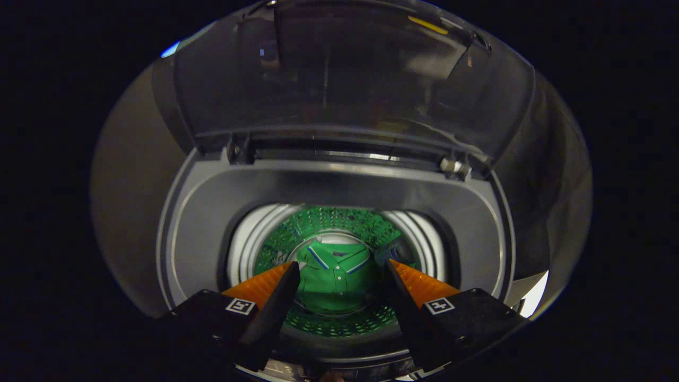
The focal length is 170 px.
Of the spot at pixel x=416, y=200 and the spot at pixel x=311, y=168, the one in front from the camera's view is the spot at pixel x=311, y=168.
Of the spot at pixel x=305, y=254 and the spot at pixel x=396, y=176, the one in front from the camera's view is the spot at pixel x=396, y=176.
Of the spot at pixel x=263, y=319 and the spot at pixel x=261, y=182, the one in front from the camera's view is the spot at pixel x=263, y=319.
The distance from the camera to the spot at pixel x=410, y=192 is 160 millimeters.
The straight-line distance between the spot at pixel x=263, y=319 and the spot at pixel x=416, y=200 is 176 millimeters.
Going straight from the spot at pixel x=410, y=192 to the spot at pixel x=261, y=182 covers 143 millimeters.
